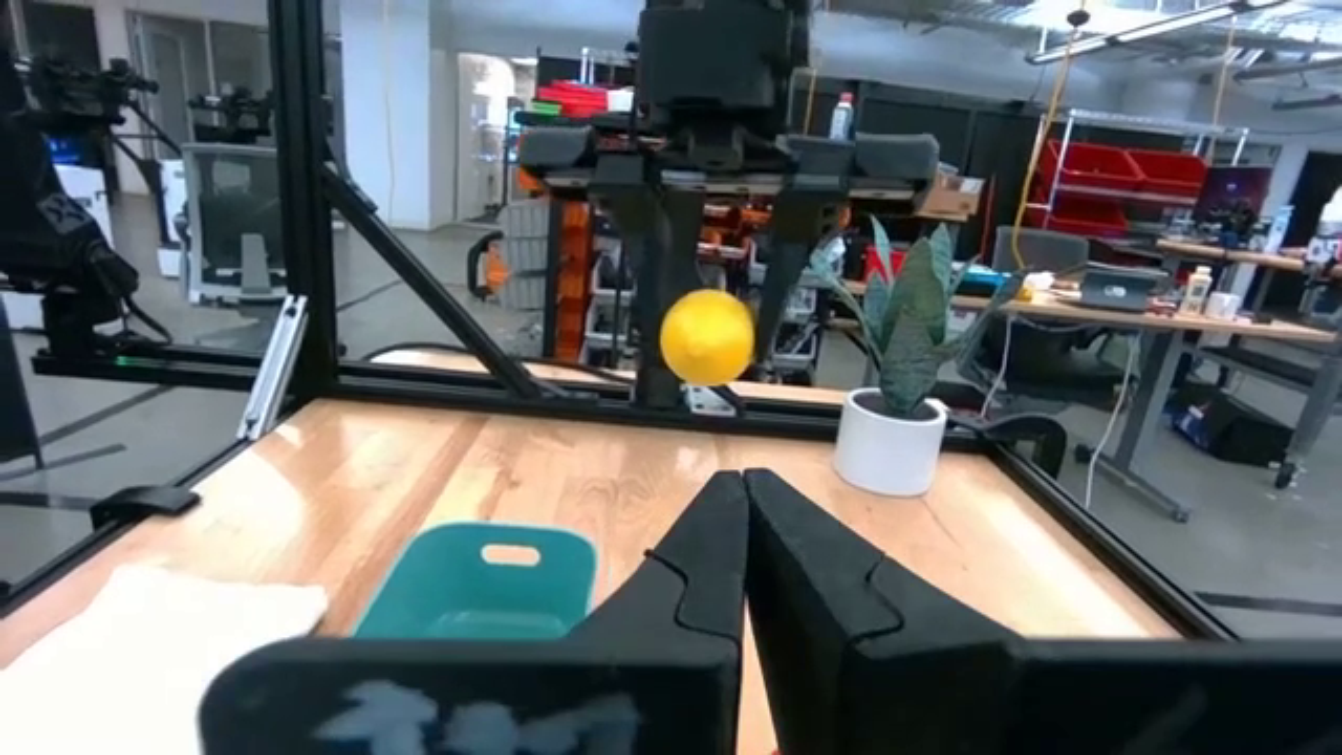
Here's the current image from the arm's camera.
Operator: narrower than 0.02 metres, the lemon located at column 705, row 324? Reply YES or NO.
Robot: NO.
Operator: From the camera, how far is the lemon located at column 705, row 324? Report lengths in metres. Just the number.
Robot: 0.288
